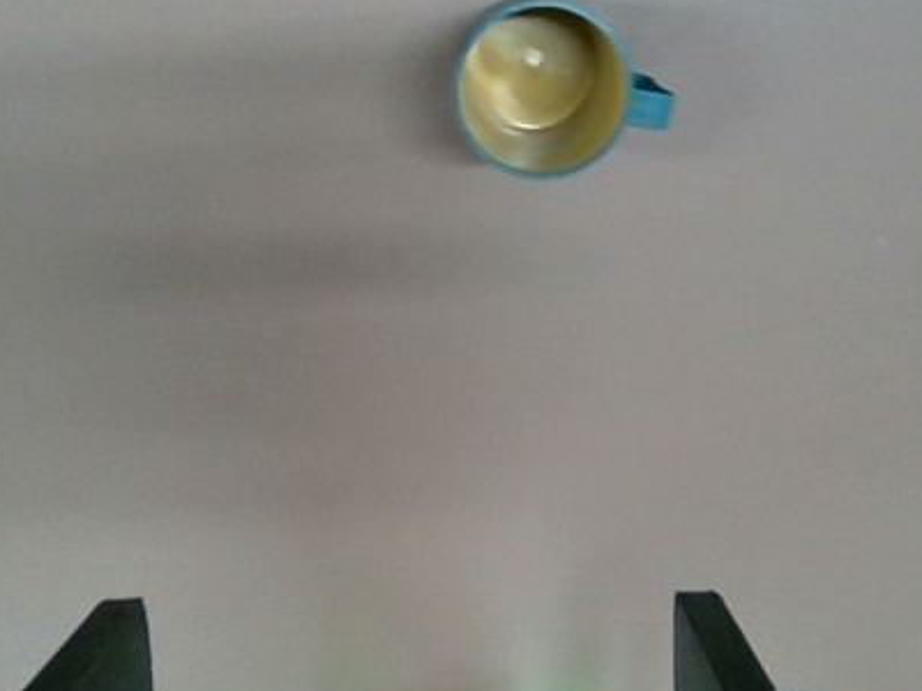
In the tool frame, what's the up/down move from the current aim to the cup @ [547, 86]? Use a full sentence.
Measured in the wrist cam image, the cup @ [547, 86]'s vertical distance from the end effector's aim line is 131 mm up.
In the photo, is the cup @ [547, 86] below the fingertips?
No.
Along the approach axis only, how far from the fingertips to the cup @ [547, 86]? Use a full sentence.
The fingertips would draw even with the cup @ [547, 86] after a forward move of 343 mm.
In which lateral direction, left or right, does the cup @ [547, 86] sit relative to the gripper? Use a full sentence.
Horizontally, the cup @ [547, 86] is offset from the gripper to the right.
